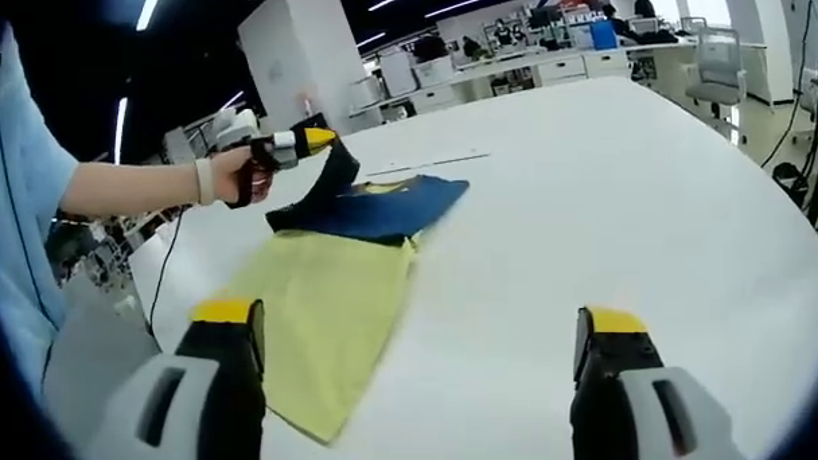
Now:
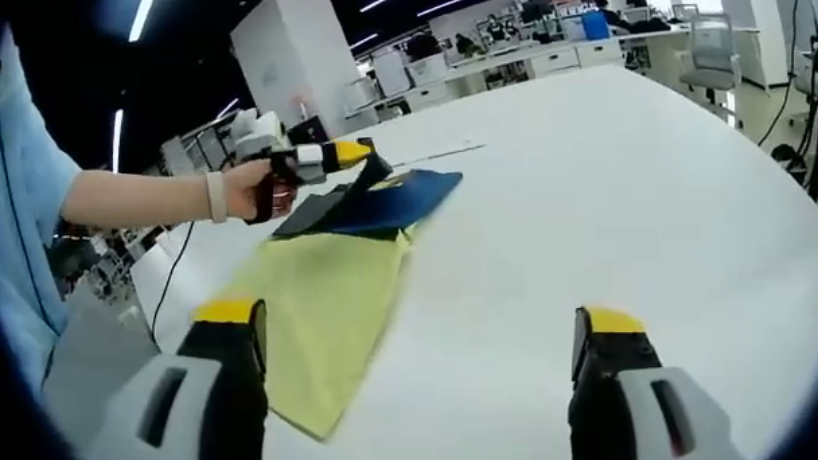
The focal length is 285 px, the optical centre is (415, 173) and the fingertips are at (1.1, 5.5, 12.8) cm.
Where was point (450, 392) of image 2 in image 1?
[455, 398]
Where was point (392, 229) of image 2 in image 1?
[397, 236]
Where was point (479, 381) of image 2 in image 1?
[484, 388]
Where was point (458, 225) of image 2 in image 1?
[464, 234]
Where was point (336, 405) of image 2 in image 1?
[341, 410]
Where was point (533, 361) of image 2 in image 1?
[537, 369]
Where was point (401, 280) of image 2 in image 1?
[408, 287]
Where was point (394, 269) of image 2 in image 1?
[401, 276]
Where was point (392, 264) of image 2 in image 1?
[398, 271]
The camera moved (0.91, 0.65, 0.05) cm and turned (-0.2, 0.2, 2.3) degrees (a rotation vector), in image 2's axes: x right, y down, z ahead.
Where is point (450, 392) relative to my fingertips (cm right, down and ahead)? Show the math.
Same point in image 1: (455, 398)
Lens distortion: too large to triangulate
Depth by eye ≈ 14.1 cm
Right of the camera ≈ 2.2 cm
Down from the camera ≈ 13.9 cm
Offset = (right, down, depth) - fingertips = (2.2, 13.9, 14.1) - (1.1, 5.5, 12.8) = (1.1, 8.4, 1.3) cm
Would the fingertips close on that exact spot? no
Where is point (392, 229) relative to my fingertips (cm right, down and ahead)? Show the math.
Same point in image 1: (397, 236)
Lens distortion: small
Corrected for the turn = (397, 236) rotated by (0.2, -0.2, -2.3) degrees = (399, 236)
Disparity in x = 399 - 392 = 7 px, too small to triangulate
Depth by eye ≈ 34.6 cm
Right of the camera = (x - centre x) × depth / focal length = (392 - 415) × 34.6 / 285 = -2.8 cm
Down from the camera = (y - centre y) × depth / focal length = (229 - 173) × 34.6 / 285 = 6.8 cm
Offset = (right, down, depth) - fingertips = (-2.8, 6.8, 34.6) - (1.1, 5.5, 12.8) = (-3.9, 1.3, 21.8) cm
Would the fingertips close on that exact spot? no
